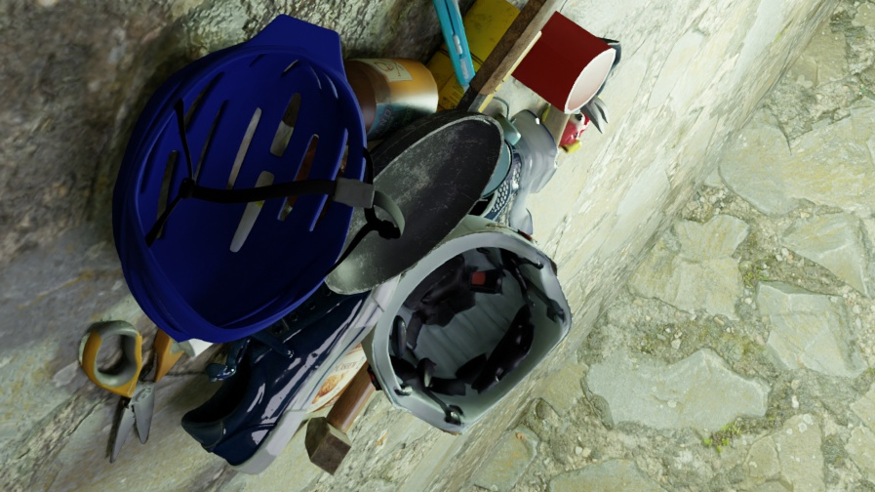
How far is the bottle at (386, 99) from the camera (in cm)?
71.6
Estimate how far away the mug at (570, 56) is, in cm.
98.5
